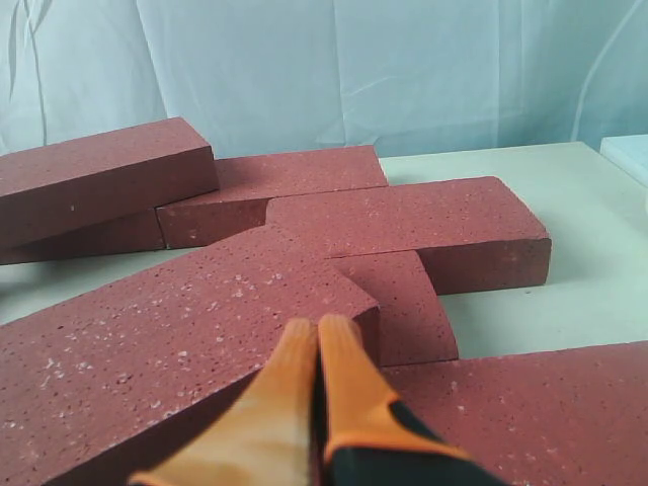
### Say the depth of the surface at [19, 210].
It's about 45.0 centimetres away.

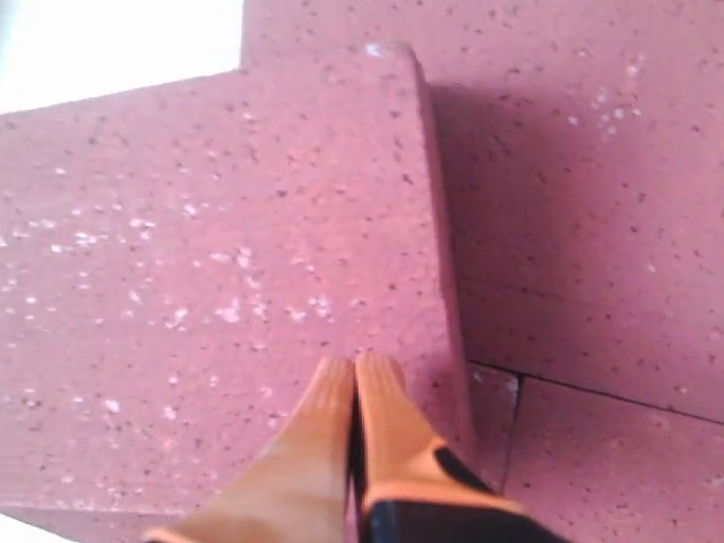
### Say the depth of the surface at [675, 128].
It's about 16.6 centimetres away.

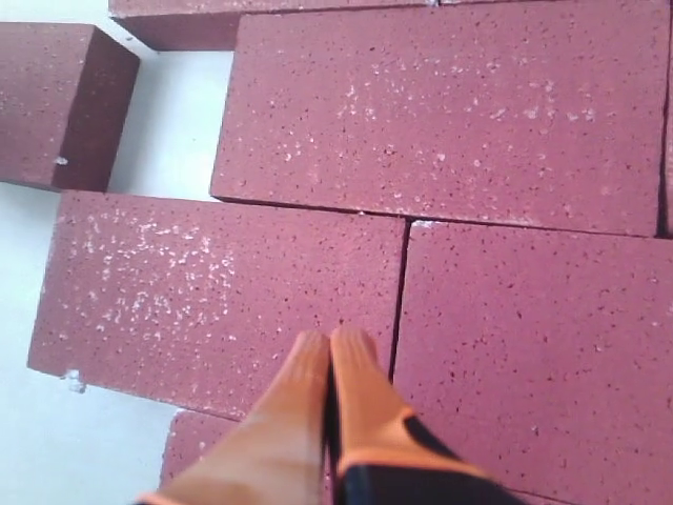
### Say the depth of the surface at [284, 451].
It's about 7.0 centimetres away.

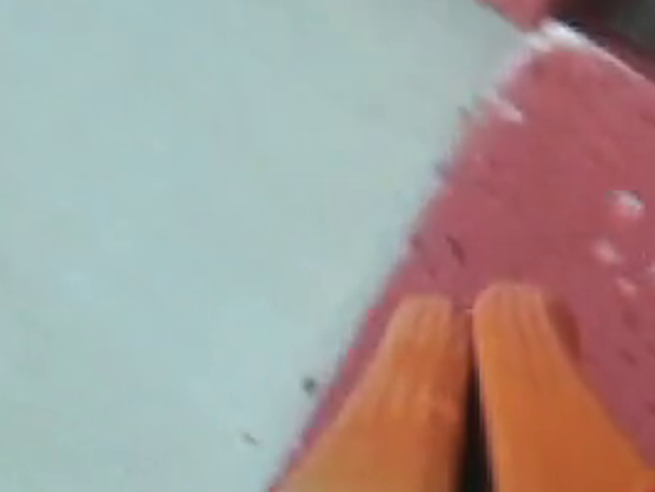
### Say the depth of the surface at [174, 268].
It's about 25.5 centimetres away.

